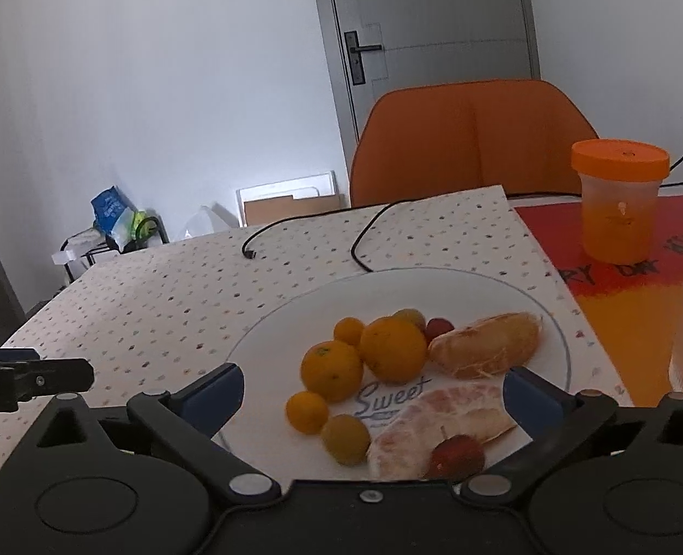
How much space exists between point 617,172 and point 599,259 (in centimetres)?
9.3

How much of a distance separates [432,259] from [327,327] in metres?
0.151

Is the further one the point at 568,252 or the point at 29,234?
the point at 29,234

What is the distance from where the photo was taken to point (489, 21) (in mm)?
1345

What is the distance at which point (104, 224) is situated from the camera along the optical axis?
1738 millimetres

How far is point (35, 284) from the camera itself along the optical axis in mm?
2271

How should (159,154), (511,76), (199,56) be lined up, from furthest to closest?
(159,154) → (199,56) → (511,76)

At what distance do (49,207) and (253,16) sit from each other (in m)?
1.640

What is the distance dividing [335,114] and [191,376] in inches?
60.56

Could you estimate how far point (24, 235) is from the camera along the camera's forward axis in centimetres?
209.3

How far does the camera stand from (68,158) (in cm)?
183.3

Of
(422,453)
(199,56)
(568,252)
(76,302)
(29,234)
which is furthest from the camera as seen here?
(29,234)

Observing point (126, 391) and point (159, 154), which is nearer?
point (126, 391)

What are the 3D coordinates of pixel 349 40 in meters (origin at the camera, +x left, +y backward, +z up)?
(-0.016, -1.460, 0.964)

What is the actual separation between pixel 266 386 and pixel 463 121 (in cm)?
63.7

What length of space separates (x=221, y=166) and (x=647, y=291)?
5.907 ft

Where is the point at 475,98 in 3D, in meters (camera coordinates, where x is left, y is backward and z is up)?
(-0.250, -0.694, 0.341)

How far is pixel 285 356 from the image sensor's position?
27.7cm

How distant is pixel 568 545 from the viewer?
38mm

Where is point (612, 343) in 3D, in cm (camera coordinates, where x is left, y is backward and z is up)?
(-19.2, -24.1, -4.8)

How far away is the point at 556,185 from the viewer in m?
0.641

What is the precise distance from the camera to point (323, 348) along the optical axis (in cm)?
24.3
